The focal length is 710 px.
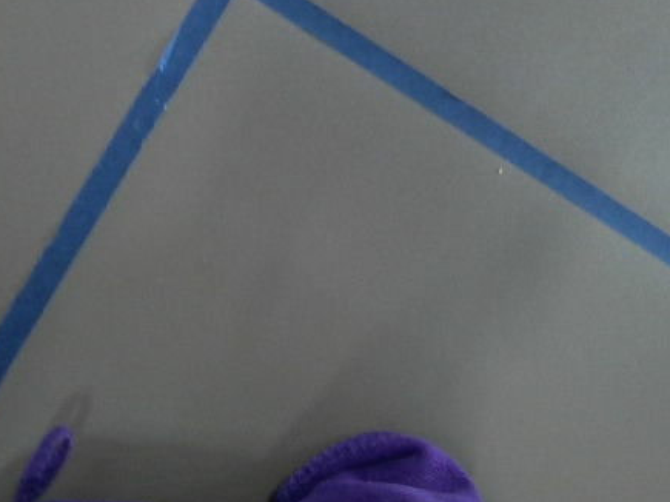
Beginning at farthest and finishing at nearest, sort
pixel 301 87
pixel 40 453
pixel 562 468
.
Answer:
pixel 562 468 → pixel 301 87 → pixel 40 453

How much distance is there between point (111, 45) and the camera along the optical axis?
0.233m

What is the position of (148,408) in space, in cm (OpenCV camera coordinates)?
(-6.3, 5.4, 23.8)

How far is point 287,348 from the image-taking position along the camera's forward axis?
0.823 ft

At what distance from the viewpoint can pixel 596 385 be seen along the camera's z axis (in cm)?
28.5

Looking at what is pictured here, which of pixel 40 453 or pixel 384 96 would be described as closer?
pixel 40 453

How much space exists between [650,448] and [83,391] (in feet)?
0.719

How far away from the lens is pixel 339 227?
255 mm

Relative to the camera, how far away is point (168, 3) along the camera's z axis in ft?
0.781

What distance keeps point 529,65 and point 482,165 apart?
42 millimetres

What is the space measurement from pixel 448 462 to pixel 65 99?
0.181 meters

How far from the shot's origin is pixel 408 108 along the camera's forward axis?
0.262m

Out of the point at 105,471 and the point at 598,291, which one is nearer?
the point at 105,471

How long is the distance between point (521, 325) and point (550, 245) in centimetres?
3.3

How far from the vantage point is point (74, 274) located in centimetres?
23.1

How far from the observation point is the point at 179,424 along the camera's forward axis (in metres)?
0.241

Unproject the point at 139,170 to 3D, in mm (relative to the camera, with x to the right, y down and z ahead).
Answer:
(-66, -27, 236)

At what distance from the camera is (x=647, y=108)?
289 mm

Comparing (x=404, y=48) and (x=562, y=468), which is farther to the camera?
(x=562, y=468)

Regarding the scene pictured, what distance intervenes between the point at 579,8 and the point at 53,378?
0.235 meters

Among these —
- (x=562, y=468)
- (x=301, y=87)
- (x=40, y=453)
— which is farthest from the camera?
(x=562, y=468)

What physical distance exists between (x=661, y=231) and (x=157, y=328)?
0.651 ft

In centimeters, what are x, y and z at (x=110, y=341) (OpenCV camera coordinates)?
(-7.6, 3.0, 23.4)
